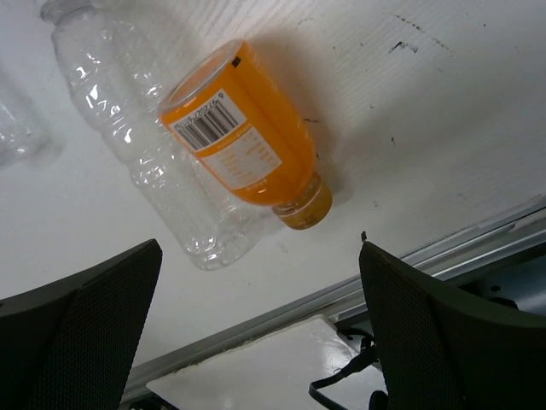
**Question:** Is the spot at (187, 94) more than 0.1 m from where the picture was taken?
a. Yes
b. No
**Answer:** a

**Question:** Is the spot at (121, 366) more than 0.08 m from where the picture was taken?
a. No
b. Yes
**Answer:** b

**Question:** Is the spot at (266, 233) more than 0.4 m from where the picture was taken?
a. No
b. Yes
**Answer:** a

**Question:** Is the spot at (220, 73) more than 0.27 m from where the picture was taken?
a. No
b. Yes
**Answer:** a

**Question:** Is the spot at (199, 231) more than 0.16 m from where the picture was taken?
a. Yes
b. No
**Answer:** a

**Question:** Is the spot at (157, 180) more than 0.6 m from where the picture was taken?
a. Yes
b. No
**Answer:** b

